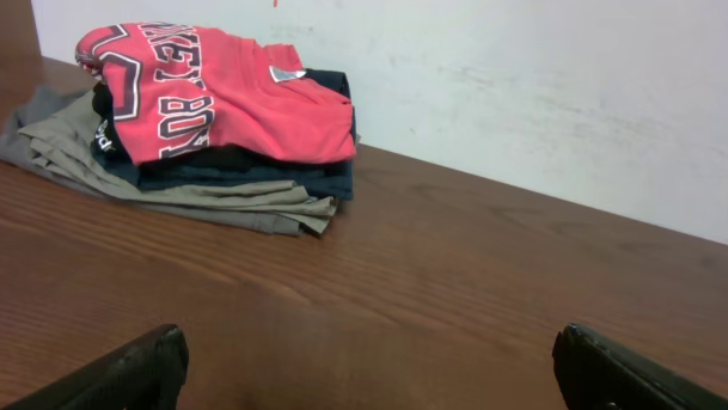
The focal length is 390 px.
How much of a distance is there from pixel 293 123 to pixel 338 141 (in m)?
0.046

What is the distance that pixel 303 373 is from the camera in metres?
0.267

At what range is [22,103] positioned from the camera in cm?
47.7

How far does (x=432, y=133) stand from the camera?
23.72 inches

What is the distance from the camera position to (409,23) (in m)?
0.532

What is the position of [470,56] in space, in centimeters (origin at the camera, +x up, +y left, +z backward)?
(20.9, -15.0, -54.3)

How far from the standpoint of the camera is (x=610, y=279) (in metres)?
0.461

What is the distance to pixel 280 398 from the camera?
0.815 feet

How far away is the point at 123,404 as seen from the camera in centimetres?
7.2

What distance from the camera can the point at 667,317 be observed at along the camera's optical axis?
1.387ft

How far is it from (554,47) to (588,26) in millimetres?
48

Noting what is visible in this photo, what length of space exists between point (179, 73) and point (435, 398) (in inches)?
13.79

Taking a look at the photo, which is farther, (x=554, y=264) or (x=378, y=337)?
(x=554, y=264)

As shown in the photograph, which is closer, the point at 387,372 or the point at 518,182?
the point at 387,372

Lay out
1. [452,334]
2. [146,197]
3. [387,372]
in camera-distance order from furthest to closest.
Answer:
[146,197] → [452,334] → [387,372]

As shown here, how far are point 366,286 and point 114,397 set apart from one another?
0.290 metres

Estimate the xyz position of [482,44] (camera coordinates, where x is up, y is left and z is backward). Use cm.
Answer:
(22.2, -16.4, -53.4)

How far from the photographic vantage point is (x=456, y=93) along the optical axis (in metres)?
0.570

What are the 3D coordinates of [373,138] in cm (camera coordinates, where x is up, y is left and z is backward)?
(10.6, -1.5, -61.8)

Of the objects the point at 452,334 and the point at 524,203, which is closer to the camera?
the point at 452,334

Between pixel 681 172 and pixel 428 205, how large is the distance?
1.384ft

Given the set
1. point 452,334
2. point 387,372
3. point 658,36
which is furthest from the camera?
point 658,36

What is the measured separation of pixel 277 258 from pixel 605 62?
0.510 metres
